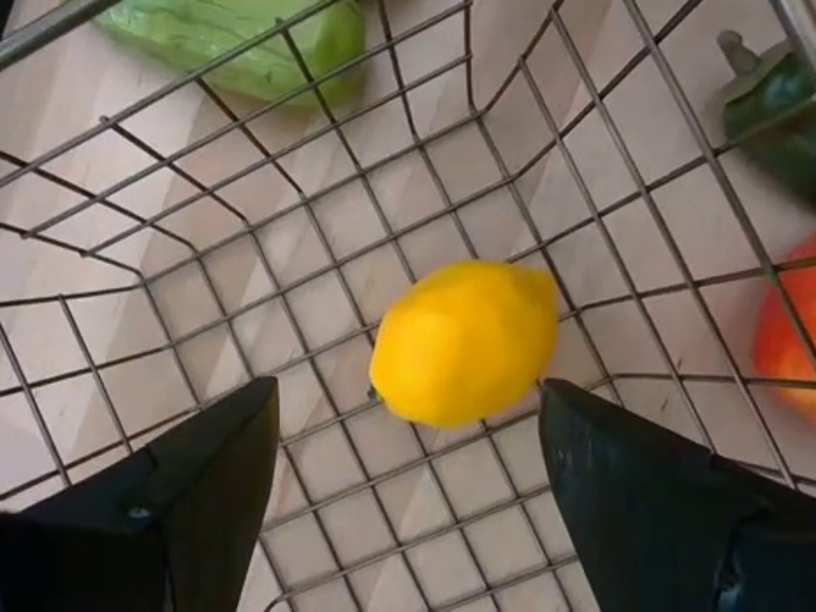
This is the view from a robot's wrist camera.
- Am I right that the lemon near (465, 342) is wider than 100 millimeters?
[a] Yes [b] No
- [b] No
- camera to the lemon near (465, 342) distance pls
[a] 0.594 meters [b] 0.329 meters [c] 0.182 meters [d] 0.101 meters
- [c] 0.182 meters
